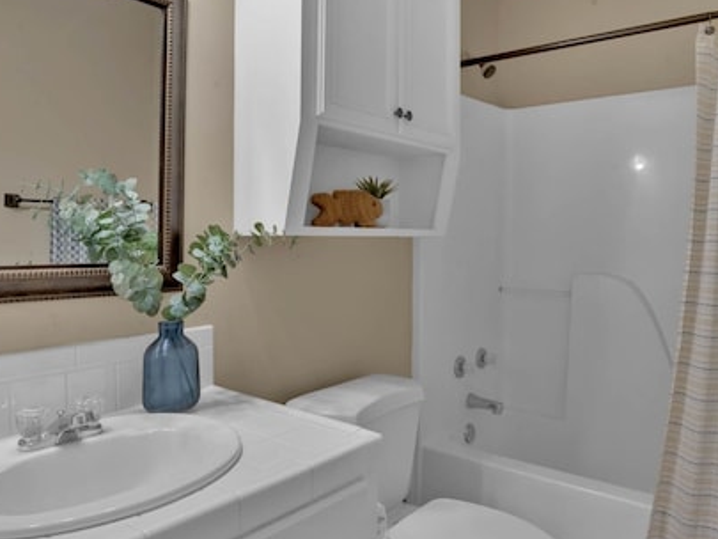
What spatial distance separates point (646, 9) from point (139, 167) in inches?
88.0

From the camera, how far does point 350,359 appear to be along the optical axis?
214 centimetres

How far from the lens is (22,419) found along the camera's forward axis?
117cm

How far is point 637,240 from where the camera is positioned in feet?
8.35

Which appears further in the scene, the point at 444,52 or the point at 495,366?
the point at 495,366

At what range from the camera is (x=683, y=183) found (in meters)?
2.42

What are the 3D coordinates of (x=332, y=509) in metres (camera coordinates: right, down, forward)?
(-0.05, 0.45, 1.18)

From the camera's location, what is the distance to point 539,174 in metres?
2.78

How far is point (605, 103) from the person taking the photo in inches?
102

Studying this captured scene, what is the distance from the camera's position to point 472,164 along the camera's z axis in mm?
2626

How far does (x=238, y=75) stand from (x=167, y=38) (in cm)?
21

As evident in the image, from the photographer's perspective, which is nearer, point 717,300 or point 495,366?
point 717,300

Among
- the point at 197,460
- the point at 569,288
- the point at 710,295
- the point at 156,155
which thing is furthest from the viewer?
the point at 569,288

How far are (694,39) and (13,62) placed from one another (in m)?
2.45

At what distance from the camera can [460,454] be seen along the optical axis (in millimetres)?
2227

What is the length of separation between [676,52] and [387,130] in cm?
151

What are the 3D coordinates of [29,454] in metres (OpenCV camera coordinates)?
(-0.59, 0.33, 1.14)

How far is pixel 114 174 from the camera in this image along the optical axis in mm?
1458

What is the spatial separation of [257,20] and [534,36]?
1746mm

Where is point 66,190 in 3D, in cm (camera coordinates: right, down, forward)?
(-65, -18, 138)

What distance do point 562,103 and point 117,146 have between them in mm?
1983

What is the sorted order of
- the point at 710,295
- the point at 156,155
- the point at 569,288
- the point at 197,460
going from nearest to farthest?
the point at 197,460 < the point at 156,155 < the point at 710,295 < the point at 569,288

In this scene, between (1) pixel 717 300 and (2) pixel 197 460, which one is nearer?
(2) pixel 197 460
